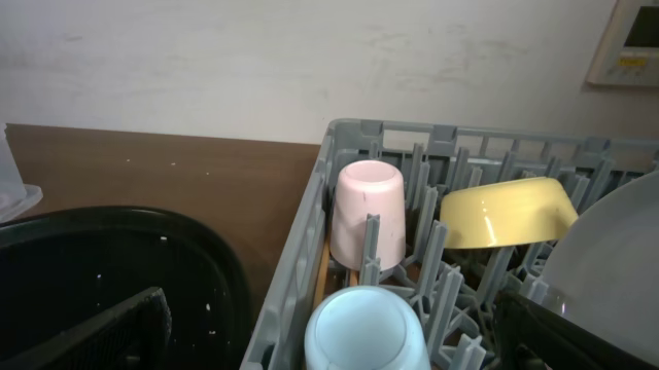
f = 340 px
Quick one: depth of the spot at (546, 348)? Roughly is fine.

Approximately 3 inches

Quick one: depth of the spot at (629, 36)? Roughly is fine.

Approximately 20 inches

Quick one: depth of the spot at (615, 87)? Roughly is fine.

Approximately 21 inches

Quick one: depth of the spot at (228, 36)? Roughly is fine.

Approximately 22 inches

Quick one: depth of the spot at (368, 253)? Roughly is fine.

Approximately 11 inches

